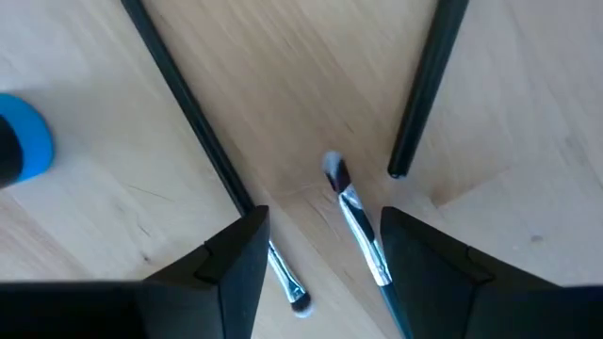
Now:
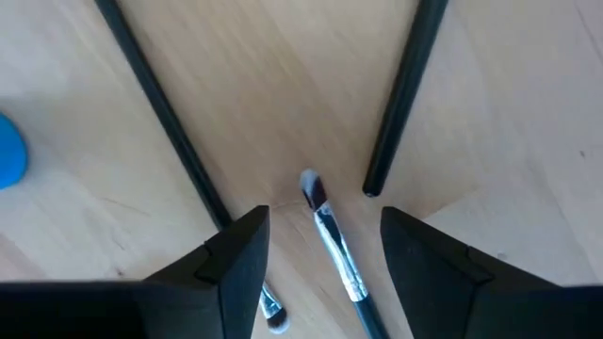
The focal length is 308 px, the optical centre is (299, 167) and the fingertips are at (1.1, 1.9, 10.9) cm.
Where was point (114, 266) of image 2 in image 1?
[140, 252]
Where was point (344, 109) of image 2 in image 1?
[368, 86]
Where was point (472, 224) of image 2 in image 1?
[504, 204]
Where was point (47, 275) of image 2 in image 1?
[77, 262]
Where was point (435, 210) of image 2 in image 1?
[465, 190]
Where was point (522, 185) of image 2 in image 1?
[559, 162]
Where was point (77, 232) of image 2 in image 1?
[104, 218]
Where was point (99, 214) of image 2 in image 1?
[124, 201]
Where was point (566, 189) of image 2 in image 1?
out of view
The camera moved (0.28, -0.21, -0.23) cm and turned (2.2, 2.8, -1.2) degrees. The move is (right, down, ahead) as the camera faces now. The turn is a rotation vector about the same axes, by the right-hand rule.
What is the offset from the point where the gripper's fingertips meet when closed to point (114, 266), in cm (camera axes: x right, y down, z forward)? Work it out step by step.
Match in image 1: (140, 252)
Lens distortion: small
Without the rotation = (140, 252) rotated by (-2.2, -2.8, 1.2) degrees = (116, 264)
Parallax in x = 116 - 114 = 2 px, too small to triangulate
Estimated depth: about 12.9 cm
Right of the camera: about -7.9 cm
Down from the camera: about 4.2 cm
From the fingertips = (right, down, depth) - fingertips = (-7.9, 4.2, 12.9) - (1.1, 1.9, 10.9) = (-9.0, 2.3, 2.0) cm
Would closing now pinch that exact spot? no
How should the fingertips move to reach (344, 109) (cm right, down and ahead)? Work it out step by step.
Match in image 1: (368, 86)
Lens distortion: small
Without the rotation = (368, 86) rotated by (-2.2, -2.8, 1.2) degrees = (353, 101)
Parallax in x = 353 - 344 = 9 px, too small to triangulate
Estimated depth: about 10.3 cm
Right of the camera = (x - centre x) * depth / focal length = (344 - 299) * 10.3 / 308 = 1.5 cm
Down from the camera = (y - centre y) * depth / focal length = (109 - 167) * 10.3 / 308 = -1.9 cm
From the fingertips = (right, down, depth) - fingertips = (1.5, -1.9, 10.3) - (1.1, 1.9, 10.9) = (0.4, -3.8, -0.6) cm
Would closing now pinch that exact spot? no
